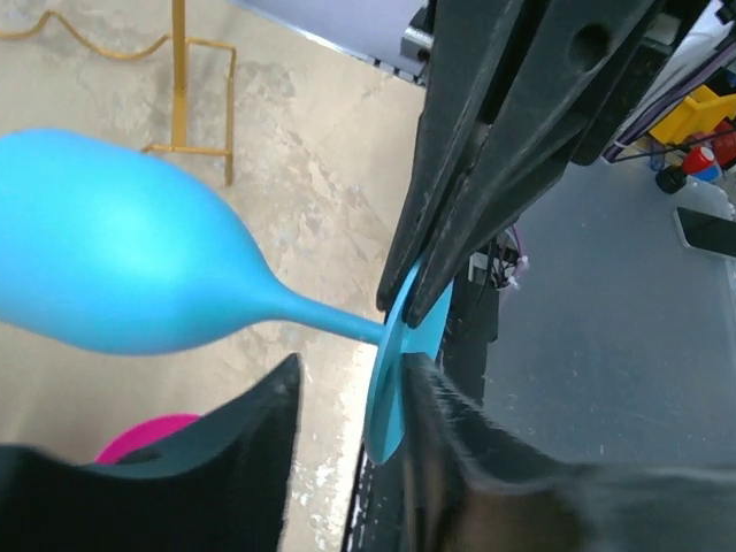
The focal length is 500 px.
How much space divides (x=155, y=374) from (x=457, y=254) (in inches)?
14.08

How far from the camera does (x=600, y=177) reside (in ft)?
2.338

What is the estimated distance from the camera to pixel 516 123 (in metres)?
0.113

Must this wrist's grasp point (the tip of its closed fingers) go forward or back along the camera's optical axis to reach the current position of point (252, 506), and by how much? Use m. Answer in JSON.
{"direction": "back", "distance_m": 0.062}

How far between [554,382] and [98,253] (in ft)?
1.590

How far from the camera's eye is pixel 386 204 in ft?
1.873

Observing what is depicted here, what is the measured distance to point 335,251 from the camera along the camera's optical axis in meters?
0.522

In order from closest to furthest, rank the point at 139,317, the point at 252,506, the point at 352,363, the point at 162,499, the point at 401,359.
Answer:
1. the point at 162,499
2. the point at 252,506
3. the point at 401,359
4. the point at 139,317
5. the point at 352,363

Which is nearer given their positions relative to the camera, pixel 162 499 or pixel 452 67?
pixel 162 499

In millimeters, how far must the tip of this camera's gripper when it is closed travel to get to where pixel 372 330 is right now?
13

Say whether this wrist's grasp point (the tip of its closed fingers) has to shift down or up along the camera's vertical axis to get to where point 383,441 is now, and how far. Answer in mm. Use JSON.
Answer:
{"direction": "down", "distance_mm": 23}

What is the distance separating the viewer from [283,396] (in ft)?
0.361

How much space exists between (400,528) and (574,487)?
431 mm

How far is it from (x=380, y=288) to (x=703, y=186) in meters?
0.860

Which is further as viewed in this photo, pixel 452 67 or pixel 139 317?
pixel 139 317

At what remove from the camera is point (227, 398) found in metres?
0.423

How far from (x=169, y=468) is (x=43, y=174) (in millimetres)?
146

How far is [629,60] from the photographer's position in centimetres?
12.8

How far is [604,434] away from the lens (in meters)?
0.520

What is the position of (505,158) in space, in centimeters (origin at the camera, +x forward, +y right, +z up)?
(11.6, 3.3, 2.8)

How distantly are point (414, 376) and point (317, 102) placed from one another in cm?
53.9

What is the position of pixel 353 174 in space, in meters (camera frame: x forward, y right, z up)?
(0.575, -0.016, 0.117)

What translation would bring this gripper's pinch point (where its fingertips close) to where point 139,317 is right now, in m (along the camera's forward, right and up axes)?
(0.018, -0.074, 0.012)

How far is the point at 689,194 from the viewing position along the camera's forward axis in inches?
30.10

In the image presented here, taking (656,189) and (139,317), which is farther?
(656,189)

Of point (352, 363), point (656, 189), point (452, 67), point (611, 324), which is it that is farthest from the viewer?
point (656, 189)

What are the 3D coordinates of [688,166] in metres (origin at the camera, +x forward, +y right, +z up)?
(0.720, 0.482, 0.165)
